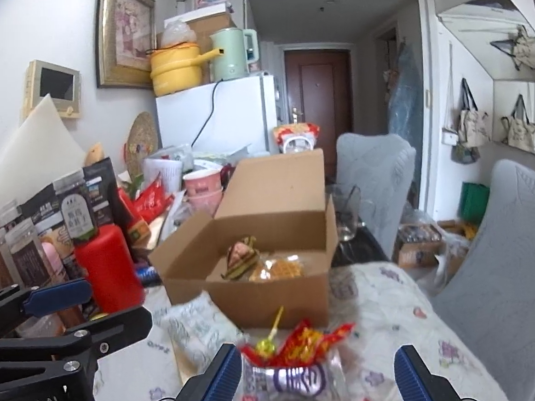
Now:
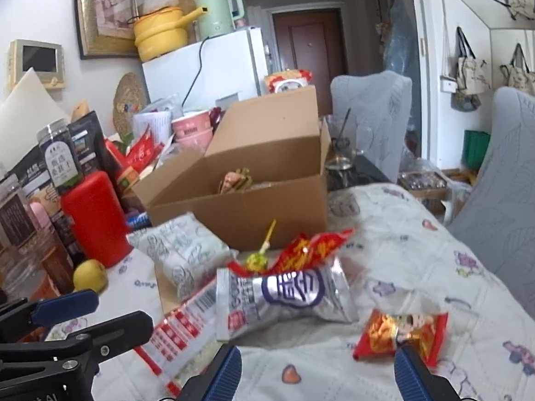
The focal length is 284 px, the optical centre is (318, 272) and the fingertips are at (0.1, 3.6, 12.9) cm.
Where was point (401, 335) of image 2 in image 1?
out of view
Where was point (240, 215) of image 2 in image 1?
[251, 300]
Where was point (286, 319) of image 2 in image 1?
out of view
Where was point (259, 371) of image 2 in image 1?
out of view
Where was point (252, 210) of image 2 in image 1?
[263, 296]
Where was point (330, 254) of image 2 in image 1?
[331, 347]
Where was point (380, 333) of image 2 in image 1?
out of view
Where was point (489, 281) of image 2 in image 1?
[467, 368]
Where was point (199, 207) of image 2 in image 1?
[214, 289]
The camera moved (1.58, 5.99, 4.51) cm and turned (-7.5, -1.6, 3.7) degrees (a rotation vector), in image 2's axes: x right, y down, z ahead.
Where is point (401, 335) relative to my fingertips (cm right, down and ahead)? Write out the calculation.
Same point in image 1: out of view, so can't triangulate
Depth ≈ 19.7 cm
Right of the camera ≈ 6.0 cm
Down from the camera ≈ 4.6 cm
Offset = (right, down, depth) − fingertips = (6.0, 4.6, 19.7) − (0.1, 3.6, 12.9) = (5.9, 1.0, 6.8) cm
If I closed now, would that point be between the fingertips? no
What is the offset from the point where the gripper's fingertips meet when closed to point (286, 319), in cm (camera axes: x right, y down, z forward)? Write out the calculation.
Same point in image 1: out of view, so can't triangulate
Depth ≈ 25.4 cm
Right of the camera = (x − centre x) × depth ÷ focal length = (286 − 318) × 25.4 ÷ 284 = -2.9 cm
Down from the camera = (y − centre y) × depth ÷ focal length = (319 − 272) × 25.4 ÷ 284 = 4.2 cm
Offset = (right, down, depth) − fingertips = (-2.9, 4.2, 25.4) − (0.1, 3.6, 12.9) = (-3.0, 0.6, 12.5) cm
If I closed now, would that point be between the fingertips? no
